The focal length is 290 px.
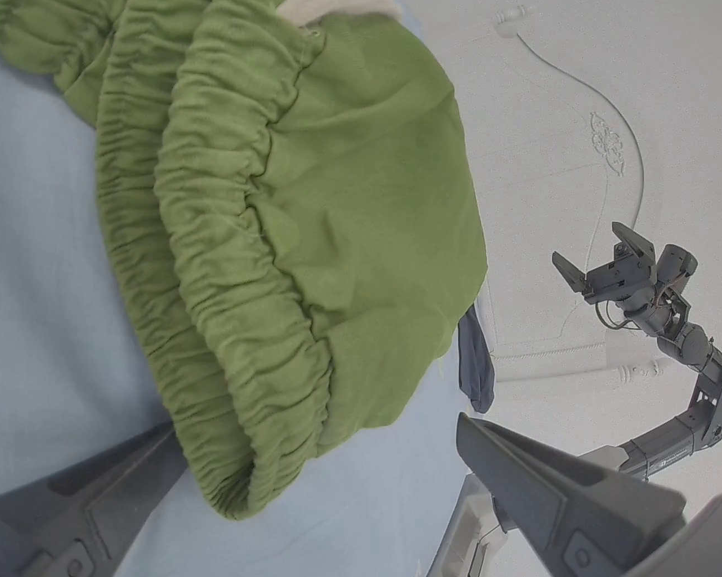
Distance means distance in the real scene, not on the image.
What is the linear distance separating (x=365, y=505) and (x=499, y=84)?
49.54 inches

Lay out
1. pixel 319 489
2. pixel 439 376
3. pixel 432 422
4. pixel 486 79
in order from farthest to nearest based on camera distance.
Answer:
pixel 486 79
pixel 439 376
pixel 432 422
pixel 319 489

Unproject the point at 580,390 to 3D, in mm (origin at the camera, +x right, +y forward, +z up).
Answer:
(658, 729, -302)

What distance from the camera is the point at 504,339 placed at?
85.9cm

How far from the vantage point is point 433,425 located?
0.283 meters

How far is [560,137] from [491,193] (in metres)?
0.311

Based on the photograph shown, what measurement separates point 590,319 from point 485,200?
49.6cm

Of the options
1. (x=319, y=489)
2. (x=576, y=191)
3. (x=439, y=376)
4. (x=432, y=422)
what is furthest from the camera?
(x=576, y=191)

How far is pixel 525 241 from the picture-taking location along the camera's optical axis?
2.757 feet

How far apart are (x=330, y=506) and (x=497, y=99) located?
1219mm

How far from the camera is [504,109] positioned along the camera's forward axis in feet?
2.870

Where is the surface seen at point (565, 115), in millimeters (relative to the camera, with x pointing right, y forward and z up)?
(710, 775, 570)

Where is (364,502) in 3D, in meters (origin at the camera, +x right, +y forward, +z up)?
(0.005, 0.145, -0.124)

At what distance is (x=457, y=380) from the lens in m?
0.423

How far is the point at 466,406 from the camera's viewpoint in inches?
19.43

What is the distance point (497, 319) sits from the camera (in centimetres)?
87.2

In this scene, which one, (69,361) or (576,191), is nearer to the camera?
(69,361)

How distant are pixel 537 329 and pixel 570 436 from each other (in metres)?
0.344

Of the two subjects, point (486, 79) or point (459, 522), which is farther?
point (486, 79)

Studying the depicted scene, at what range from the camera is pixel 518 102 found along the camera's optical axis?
851mm

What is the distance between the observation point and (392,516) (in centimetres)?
17.3

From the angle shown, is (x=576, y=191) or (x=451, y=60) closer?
(x=576, y=191)

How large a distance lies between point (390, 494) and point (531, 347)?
32.10 inches
